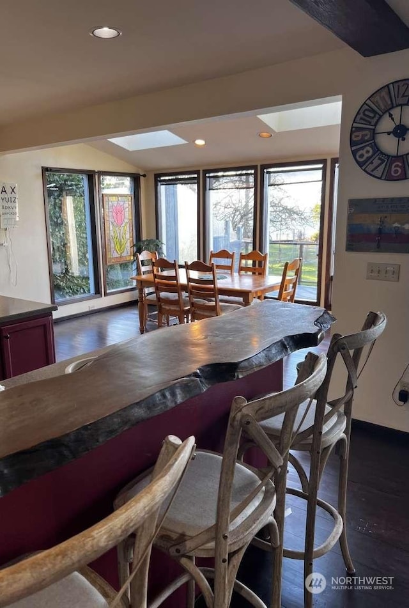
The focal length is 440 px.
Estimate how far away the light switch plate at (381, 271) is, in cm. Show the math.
Edges: (366, 271), (399, 273)
True size ≈ 21.4 cm
Size in pixels = √((399 - 366)² + (273 - 271)²) = 33 px
Distance from the camera = focal length · true size / size in pixels = 440 · 21.4 / 33 = 285.3 cm
